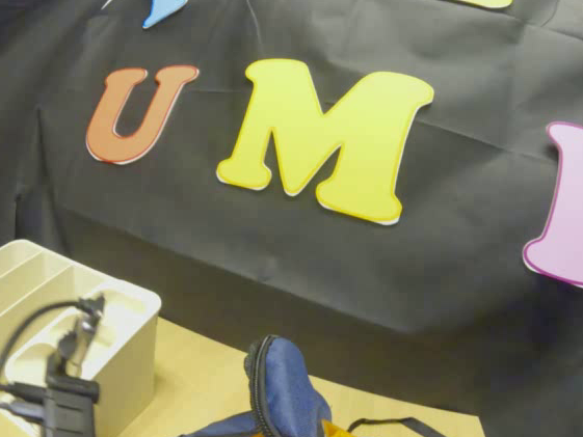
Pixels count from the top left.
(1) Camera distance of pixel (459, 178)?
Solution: 20.6 inches
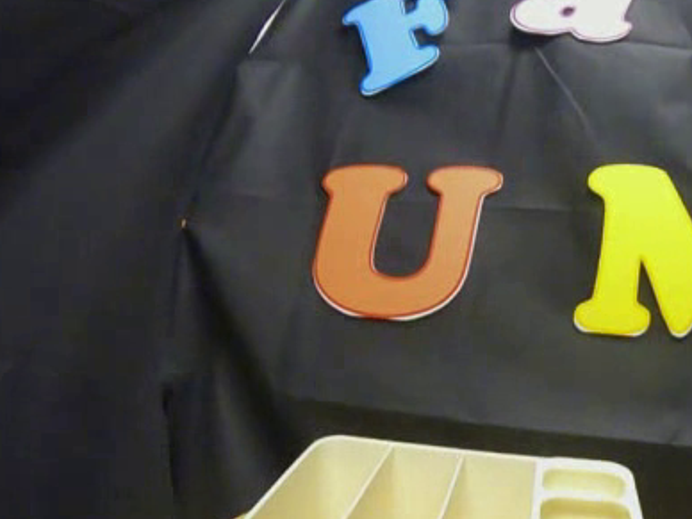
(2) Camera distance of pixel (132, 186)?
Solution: 40.4 inches
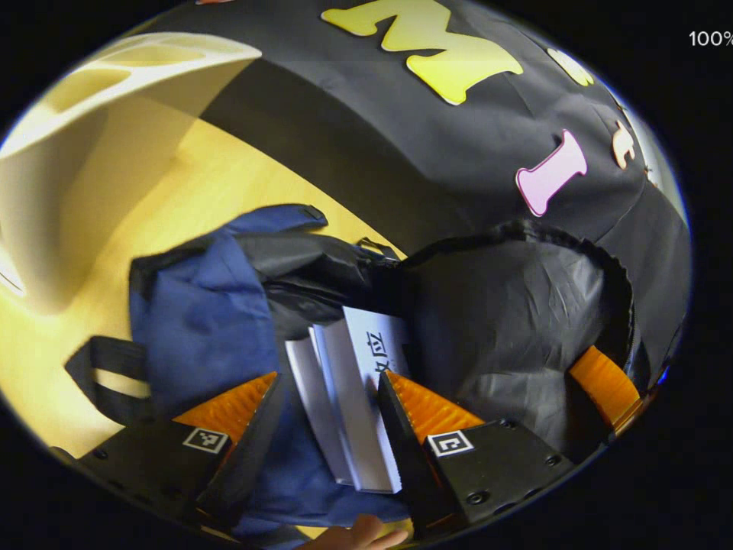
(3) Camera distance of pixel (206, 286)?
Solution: 5.3 inches
